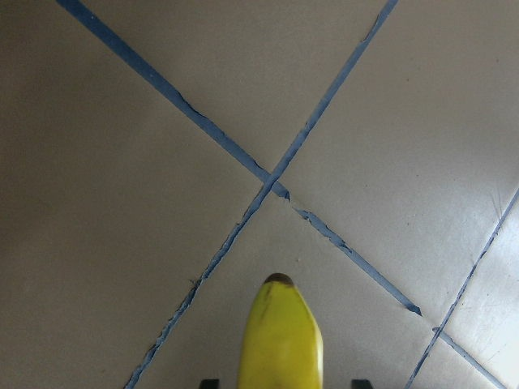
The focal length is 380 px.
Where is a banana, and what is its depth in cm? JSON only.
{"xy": [281, 348], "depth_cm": 15.3}
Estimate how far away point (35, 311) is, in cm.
26.2
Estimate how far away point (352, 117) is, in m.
0.38
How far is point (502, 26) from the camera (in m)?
0.48
